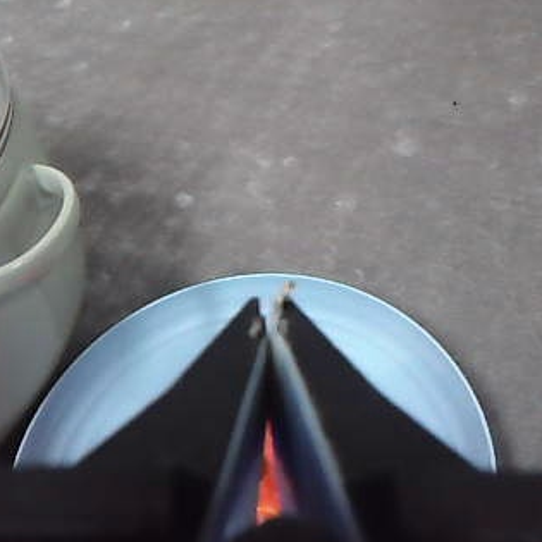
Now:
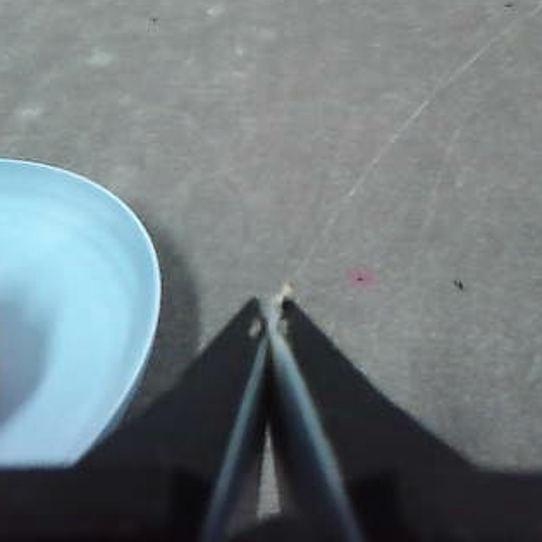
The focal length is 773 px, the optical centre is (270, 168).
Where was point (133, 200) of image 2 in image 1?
[447, 334]
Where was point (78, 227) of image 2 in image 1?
[406, 365]
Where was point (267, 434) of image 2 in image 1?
on the gripper
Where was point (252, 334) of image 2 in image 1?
on the gripper
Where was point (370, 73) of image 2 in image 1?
out of view
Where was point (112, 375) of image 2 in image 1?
hidden
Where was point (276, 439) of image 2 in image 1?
on the gripper
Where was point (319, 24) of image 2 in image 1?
out of view
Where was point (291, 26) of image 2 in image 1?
out of view
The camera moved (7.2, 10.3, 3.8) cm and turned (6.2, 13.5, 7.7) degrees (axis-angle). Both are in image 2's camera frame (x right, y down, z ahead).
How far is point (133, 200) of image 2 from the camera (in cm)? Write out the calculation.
Same point in image 1: (447, 334)
Lens distortion: small
Corrected for the turn = (447, 334) rotated by (-6.2, -13.5, -7.7) degrees = (291, 404)
Shift in y = 404 - 200 = 204 px
Pixels from centre = 404 - 168 = 236 px
Depth = (focal length · move down - pixels from centre · move ahead) / shift = (773 · 10.3 - 236 · 3.8) / 204 = (7961.9 - 896.8) / 204 = 7065.1 / 204 = 34.6 cm
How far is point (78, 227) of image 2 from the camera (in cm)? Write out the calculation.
Same point in image 1: (406, 365)
Lens distortion: small
Corrected for the turn = (406, 365) rotated by (-6.2, -13.5, -7.7) degrees = (255, 444)
Shift in y = 444 - 227 = 217 px
Pixels from centre = 444 - 168 = 276 px
Depth = (focal length · move down - pixels from centre · move ahead) / shift = (773 · 10.3 - 276 · 3.8) / 217 = (7961.9 - 1048.8) / 217 = 6913.1 / 217 = 31.9 cm
